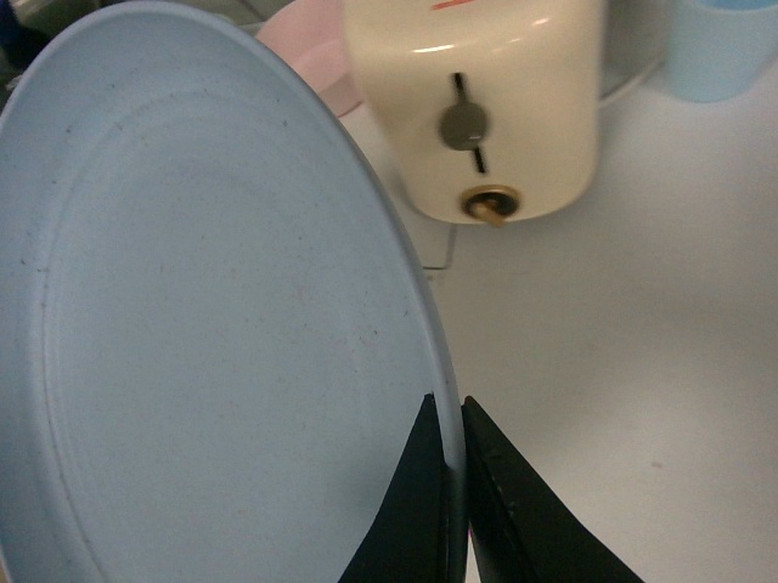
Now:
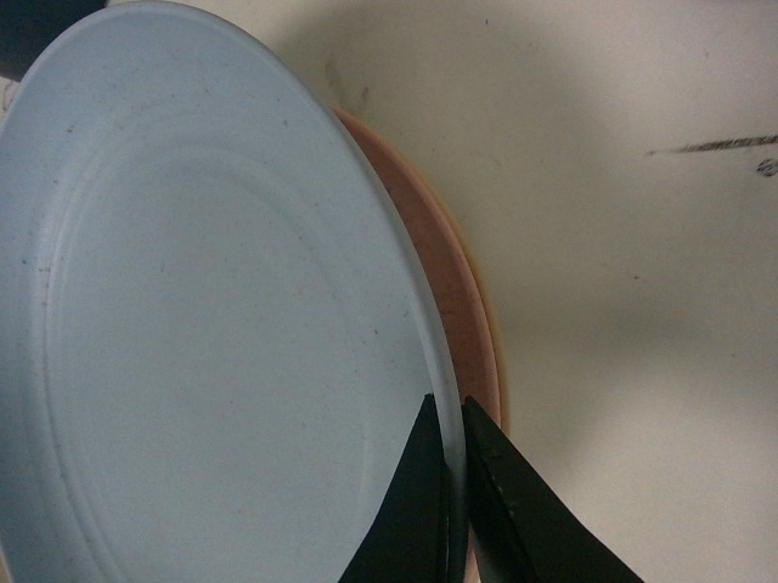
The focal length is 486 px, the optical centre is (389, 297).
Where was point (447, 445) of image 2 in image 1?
on the gripper
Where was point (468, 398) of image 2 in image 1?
on the gripper
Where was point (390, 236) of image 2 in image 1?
moved
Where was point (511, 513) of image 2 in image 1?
on the gripper
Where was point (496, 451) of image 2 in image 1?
on the gripper
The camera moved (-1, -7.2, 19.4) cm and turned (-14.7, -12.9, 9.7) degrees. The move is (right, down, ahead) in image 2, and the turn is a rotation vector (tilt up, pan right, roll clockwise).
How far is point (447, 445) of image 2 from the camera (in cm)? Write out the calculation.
Match in image 1: it moves with the camera, so can't triangulate
Estimated depth ≈ 8.2 cm
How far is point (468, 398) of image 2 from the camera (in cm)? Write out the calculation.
Match in image 1: it moves with the camera, so can't triangulate
Estimated depth ≈ 9.2 cm
